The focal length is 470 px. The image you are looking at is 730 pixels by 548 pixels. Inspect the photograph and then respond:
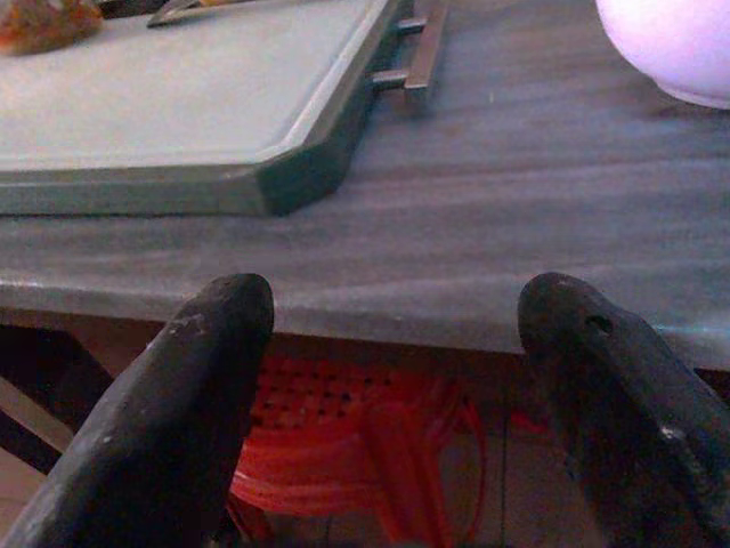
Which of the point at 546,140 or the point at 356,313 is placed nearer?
the point at 356,313

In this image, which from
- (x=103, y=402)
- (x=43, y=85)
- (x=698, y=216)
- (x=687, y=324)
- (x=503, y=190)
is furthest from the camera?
(x=43, y=85)

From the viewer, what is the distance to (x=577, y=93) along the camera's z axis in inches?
8.65

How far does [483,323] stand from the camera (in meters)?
0.14

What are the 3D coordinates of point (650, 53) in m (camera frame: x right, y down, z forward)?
(0.106, -0.084, 0.179)

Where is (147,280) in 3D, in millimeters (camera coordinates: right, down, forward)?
(-80, 2, 172)

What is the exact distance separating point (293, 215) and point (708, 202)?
14.2 centimetres

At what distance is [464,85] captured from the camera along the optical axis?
0.25 m

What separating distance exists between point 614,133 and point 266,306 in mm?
163

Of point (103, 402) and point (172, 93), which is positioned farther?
point (172, 93)

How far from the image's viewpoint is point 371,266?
6.22 inches

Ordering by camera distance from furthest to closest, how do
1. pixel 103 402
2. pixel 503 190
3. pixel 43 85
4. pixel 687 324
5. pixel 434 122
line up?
pixel 43 85
pixel 434 122
pixel 503 190
pixel 687 324
pixel 103 402

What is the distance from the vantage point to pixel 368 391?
1.465ft

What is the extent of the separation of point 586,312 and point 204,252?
0.14m

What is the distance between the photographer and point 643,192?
160 mm

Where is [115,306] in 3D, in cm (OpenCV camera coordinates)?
(-9.5, 1.2, 17.7)

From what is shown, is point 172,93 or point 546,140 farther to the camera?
point 172,93

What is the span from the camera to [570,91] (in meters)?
0.22

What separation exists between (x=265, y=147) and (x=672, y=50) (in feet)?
0.51

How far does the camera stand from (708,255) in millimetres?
134

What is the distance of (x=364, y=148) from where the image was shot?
215 millimetres

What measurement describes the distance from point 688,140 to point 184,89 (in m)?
0.24

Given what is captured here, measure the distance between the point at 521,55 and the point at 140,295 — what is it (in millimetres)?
232
